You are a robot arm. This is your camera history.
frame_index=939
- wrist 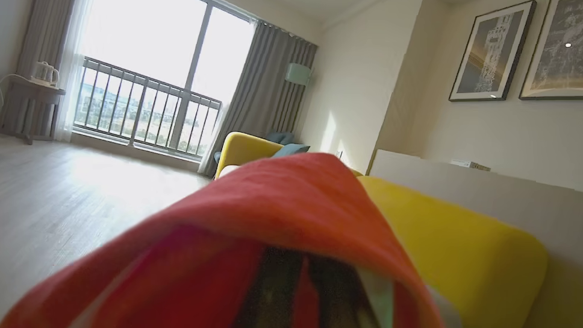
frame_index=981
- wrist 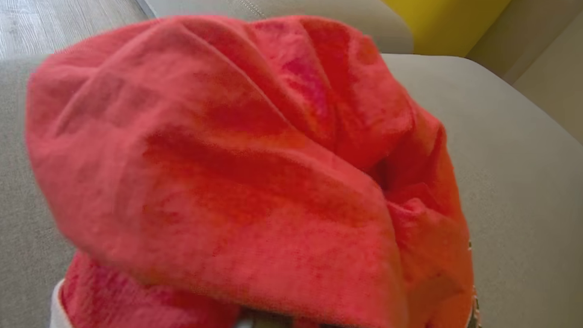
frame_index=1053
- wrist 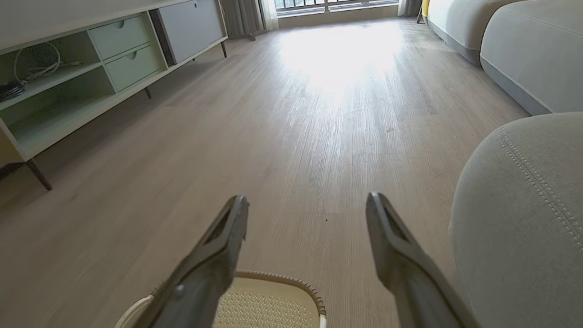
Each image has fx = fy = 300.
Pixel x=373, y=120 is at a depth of 1.22 metres.
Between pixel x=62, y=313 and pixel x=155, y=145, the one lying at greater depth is pixel x=155, y=145.
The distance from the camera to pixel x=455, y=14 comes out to 1.62 metres.
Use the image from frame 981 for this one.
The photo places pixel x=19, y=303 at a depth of 0.16 metres.
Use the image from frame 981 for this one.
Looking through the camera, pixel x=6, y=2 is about 0.86 metres away.
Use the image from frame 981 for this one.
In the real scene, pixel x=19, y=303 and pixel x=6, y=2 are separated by 1.14 metres, point to point.
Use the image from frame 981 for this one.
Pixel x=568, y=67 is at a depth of 0.84 metres.
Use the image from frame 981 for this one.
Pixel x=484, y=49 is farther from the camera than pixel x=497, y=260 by 0.65 metres.
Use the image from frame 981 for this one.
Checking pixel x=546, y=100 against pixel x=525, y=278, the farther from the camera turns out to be pixel x=546, y=100.
